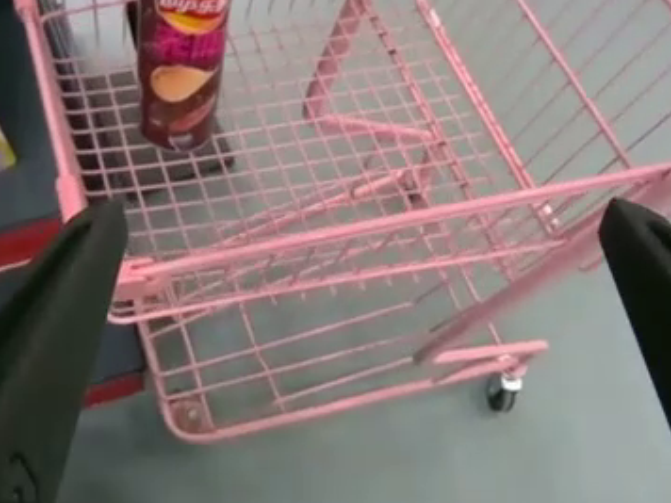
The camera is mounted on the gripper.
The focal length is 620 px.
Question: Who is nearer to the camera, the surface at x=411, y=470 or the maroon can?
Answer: The maroon can.

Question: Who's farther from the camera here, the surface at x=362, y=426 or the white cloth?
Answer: Not visible.

